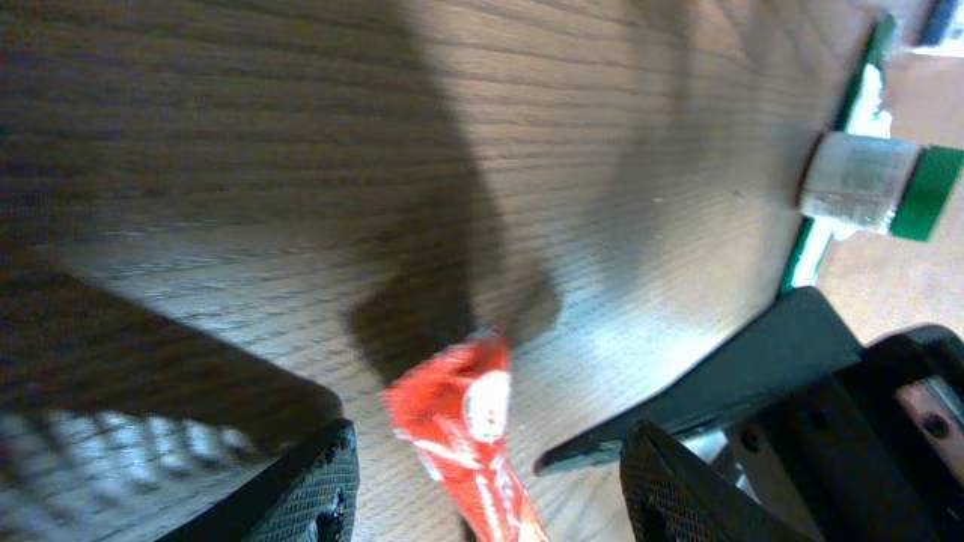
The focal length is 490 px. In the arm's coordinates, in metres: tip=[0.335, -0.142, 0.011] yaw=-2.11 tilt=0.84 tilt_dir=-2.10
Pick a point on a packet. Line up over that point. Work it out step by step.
Packet: at (446, 401)
Going straight down, the gripper lands at: (470, 437)
Offset right in the picture ≈ -0.002 m
Offset up in the picture ≈ 0.009 m
Picture right, in the arm's axes = (cos(yaw), sin(yaw)) = (cos(-2.11), sin(-2.11)) = (-0.513, -0.858)
Picture up, in the arm's axes = (-sin(yaw), cos(yaw)) = (0.858, -0.513)
Move = offset right · picture right + offset up · picture up = -0.002 · (-0.513, -0.858) + 0.009 · (0.858, -0.513) = (0.009, -0.003) m
Goal = tip + move = (0.335, -0.142) + (0.009, -0.003) = (0.344, -0.145) m
Distance to move = √(0.009² + (-0.003)²) = 0.009 m
Lined up before moving (within 0.02 m)? 0.009 < 0.02, so yes
